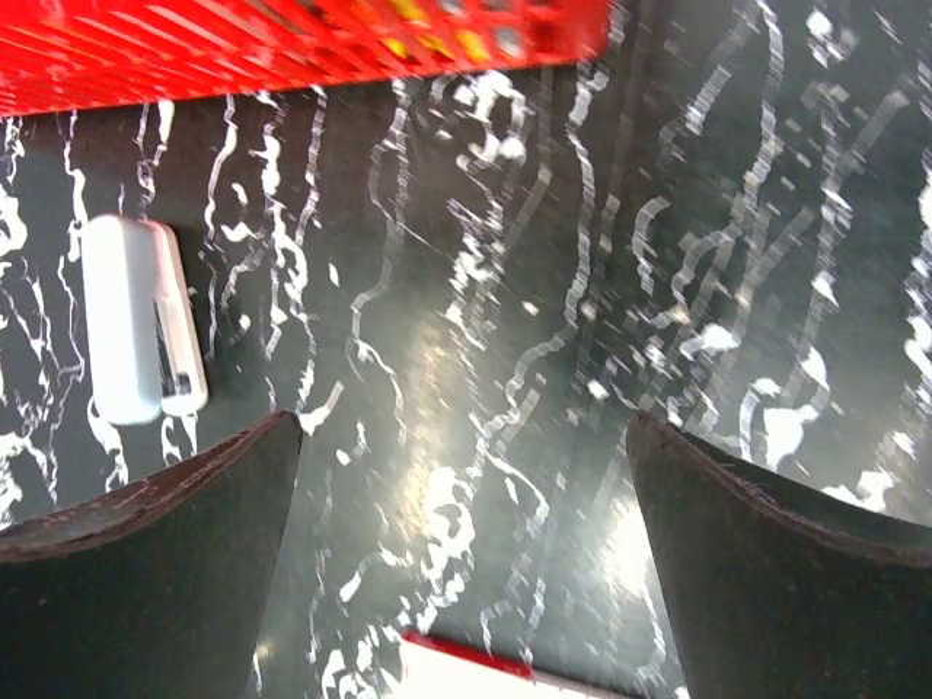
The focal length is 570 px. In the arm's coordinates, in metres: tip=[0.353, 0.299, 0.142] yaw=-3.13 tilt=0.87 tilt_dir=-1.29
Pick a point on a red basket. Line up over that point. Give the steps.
Red basket: pixel (79, 54)
Going straight down, the gripper lands at: (549, 385)
Gap right in the picture ≈ -0.169 m
Gap up in the picture ≈ 0.137 m
Picture right, in the arm's axes = (cos(yaw), sin(yaw)) = (cos(-3.13), sin(-3.13)) = (-1.000, -0.012)
Picture up, in the arm's axes = (-sin(yaw), cos(yaw)) = (0.012, -1.000)
Move = gap right · picture right + gap up · picture up = -0.169 · (-1.000, -0.012) + 0.137 · (0.012, -1.000) = (0.171, -0.135) m
New position = tip + move = (0.353, 0.299) + (0.171, -0.135) = (0.524, 0.164) m
Distance to move = √(0.171² + (-0.135)²) = 0.218 m
Lined up before moving (within 0.02 m)? 0.218 ≥ 0.02, so no
